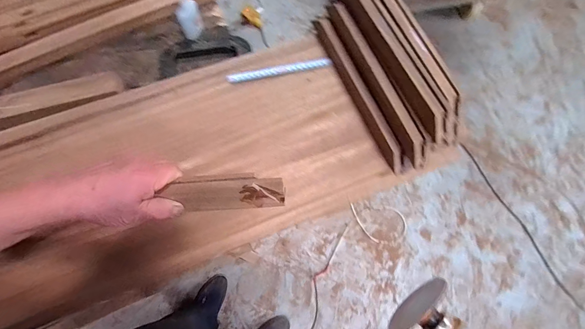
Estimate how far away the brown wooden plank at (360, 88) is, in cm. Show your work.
Endpoints: (317, 19), (401, 169)
Actual size ≈ 30.6 cm
Size in pixels = √((401 − 317)² + (169 − 19)²) = 172 px
Focal length ≈ 300 px
Depth = focal length × actual size ÷ size in pixels = 300 × 30.6 ÷ 172 = 53.4 cm
